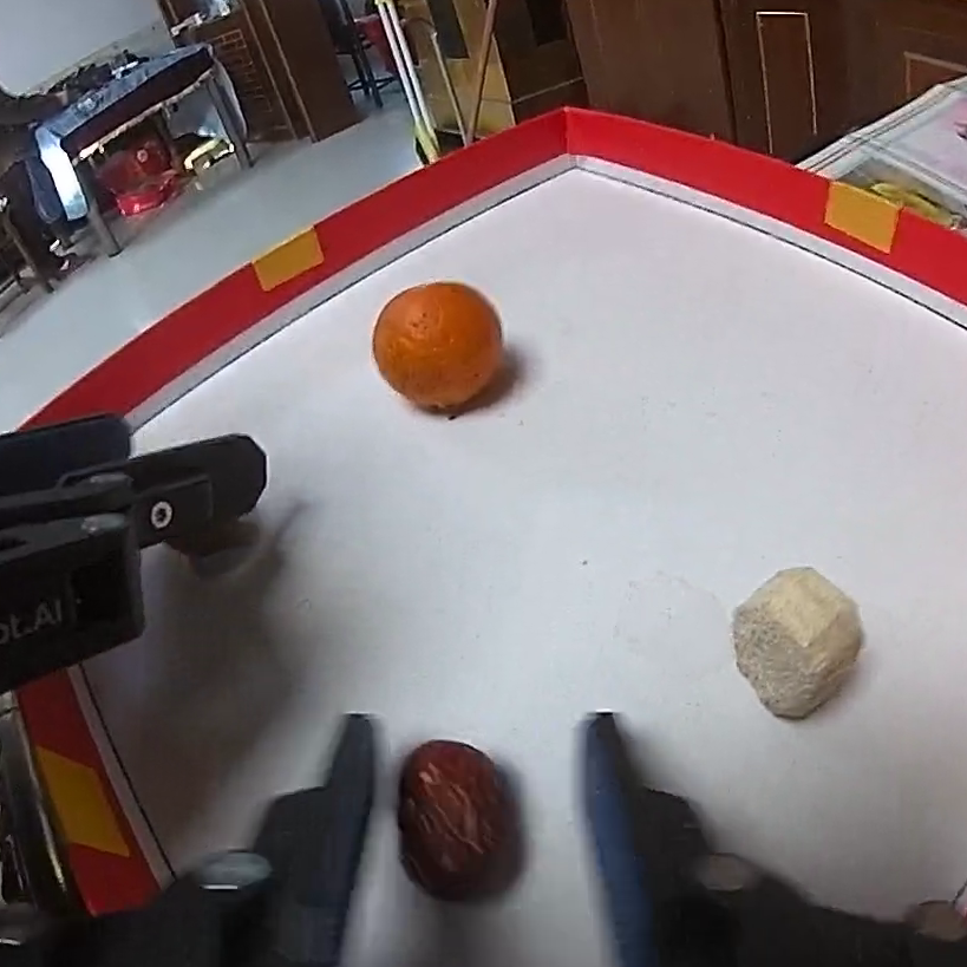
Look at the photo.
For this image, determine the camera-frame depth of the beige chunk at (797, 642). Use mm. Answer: Roughly 112 millimeters.
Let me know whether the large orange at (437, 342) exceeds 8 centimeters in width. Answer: No.
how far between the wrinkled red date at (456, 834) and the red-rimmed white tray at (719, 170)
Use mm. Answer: It's about 231 millimeters.
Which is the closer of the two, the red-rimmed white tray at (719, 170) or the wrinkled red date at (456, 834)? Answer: The nearer one is the wrinkled red date.
